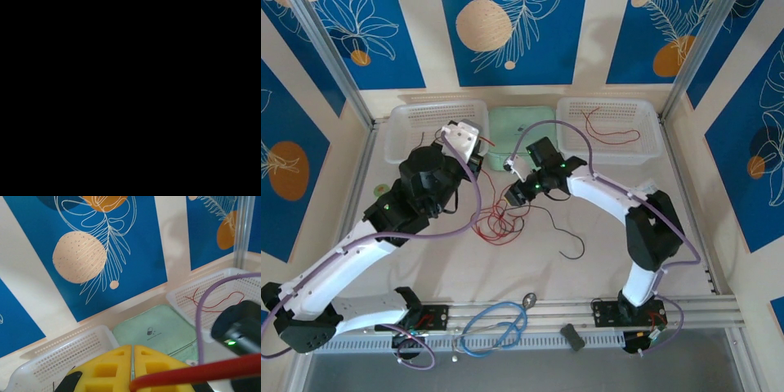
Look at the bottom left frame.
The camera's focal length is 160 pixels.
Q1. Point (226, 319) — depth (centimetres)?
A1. Roughly 22.1cm.

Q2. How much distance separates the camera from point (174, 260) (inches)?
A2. Roughly 26.4in.

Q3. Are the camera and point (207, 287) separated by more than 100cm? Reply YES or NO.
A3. NO.

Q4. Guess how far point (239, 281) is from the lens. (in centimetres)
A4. Roughly 69.1cm.

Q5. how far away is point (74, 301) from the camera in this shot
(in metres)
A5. Roughly 0.587m.

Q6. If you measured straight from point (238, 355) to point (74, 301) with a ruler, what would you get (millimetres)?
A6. Roughly 519mm.

